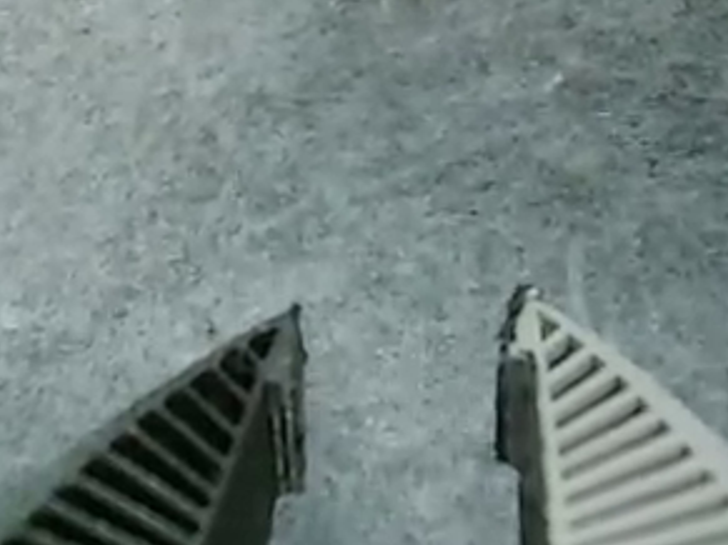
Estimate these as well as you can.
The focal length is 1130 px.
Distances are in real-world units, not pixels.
1. I'm wondering how far pixel [326, 1] is from pixel [521, 146].
2.4 inches
2. How far is it from pixel [439, 73] over to pixel [206, 538]?
5.5 inches
3. What's the length of the vector from pixel [193, 176] to pixel [143, 241]?
0.7 inches
4. Tell me the distance from the viewpoint to pixel [521, 146].
8.2 inches
5. How far is pixel [439, 73] from where the picture was taken?
8.7 inches
6. What distance separates pixel [206, 538] from the camera?
3.9 inches
7. Which is nearer in depth, pixel [391, 348] or pixel [193, 176]?
pixel [391, 348]
8. Tell me the distance between the camera and pixel [326, 1].
9.4 inches
